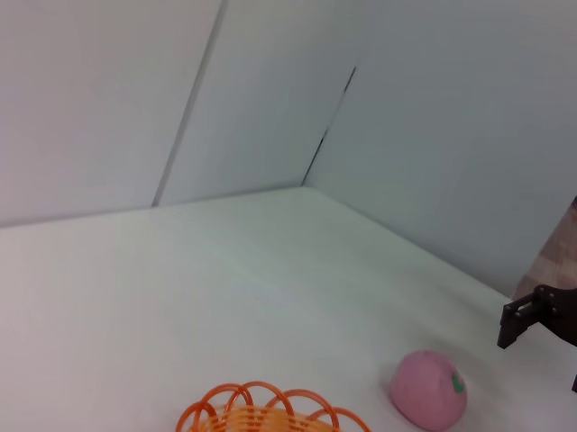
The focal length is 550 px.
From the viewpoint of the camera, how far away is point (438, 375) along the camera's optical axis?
429 millimetres

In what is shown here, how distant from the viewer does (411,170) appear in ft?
2.810

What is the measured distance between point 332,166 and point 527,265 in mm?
334

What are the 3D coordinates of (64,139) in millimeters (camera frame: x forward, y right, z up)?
(465, -183, 67)

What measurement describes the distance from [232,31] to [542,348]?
0.530m

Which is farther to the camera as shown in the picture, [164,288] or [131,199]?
[131,199]

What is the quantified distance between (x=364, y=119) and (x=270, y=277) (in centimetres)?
39.7

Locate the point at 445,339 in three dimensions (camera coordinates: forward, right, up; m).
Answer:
(0.604, 0.178, -0.133)

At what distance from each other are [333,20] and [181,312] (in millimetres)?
453

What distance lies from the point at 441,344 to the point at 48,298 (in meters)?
0.395

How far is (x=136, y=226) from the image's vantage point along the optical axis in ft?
1.828

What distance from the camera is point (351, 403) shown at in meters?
0.434

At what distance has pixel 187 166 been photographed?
0.628 m

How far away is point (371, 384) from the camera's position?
1.538 feet

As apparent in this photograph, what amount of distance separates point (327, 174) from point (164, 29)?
47.4 cm

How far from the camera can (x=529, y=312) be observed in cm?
47.2

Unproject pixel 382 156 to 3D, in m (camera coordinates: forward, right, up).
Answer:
(0.870, 0.159, 0.099)

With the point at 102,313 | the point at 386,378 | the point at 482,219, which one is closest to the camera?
the point at 102,313

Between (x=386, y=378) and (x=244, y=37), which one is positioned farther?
(x=244, y=37)

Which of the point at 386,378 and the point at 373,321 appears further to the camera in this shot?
the point at 373,321

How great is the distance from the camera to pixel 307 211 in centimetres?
81.3

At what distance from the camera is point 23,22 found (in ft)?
1.256

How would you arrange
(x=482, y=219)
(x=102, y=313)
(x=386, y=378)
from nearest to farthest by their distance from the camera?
1. (x=102, y=313)
2. (x=386, y=378)
3. (x=482, y=219)
